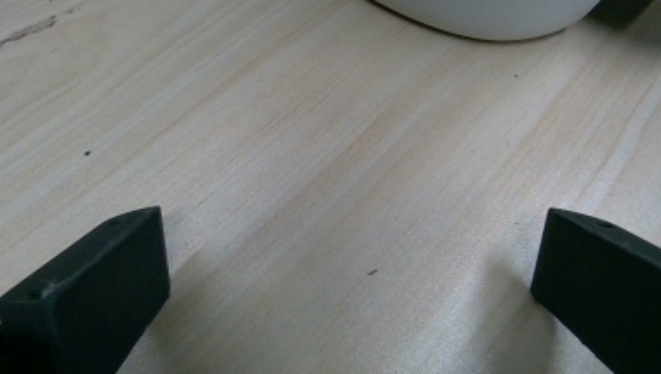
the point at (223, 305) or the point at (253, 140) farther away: the point at (253, 140)
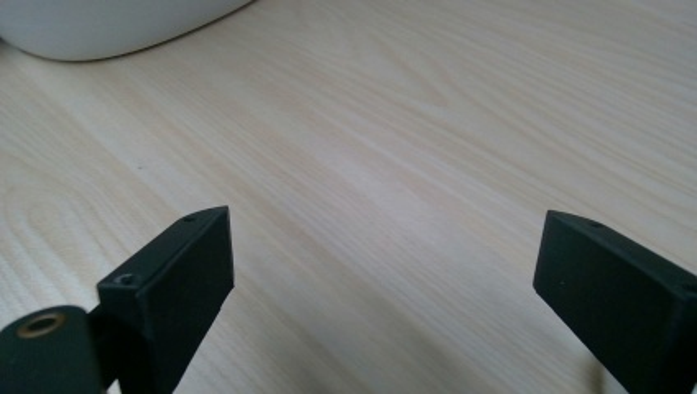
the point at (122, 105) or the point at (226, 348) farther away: the point at (122, 105)
